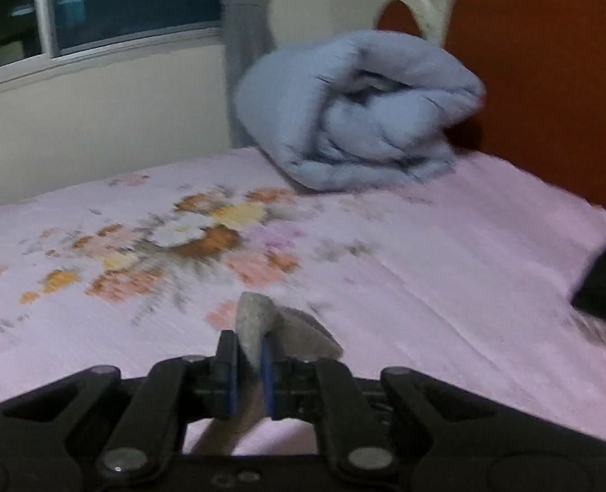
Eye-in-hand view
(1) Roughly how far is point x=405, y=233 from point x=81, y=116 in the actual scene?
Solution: 144.6 cm
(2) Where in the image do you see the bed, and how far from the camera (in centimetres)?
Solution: x=427, y=276, 54.9 cm
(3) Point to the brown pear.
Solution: I can't answer that: there isn't a brown pear in the photo.
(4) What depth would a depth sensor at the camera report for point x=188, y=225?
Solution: 77.0 cm
